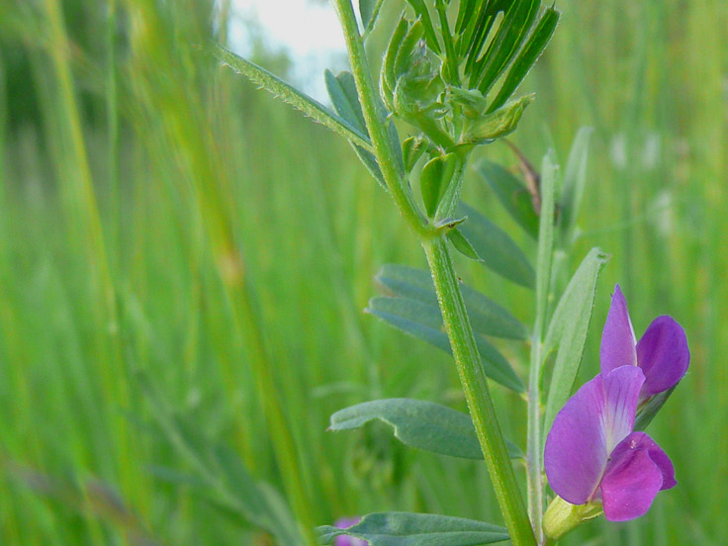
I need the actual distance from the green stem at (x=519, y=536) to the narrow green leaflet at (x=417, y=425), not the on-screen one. roughly 19mm
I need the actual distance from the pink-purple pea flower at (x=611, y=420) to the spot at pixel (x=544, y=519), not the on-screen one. roughly 13mm
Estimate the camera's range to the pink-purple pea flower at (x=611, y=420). roughly 136mm
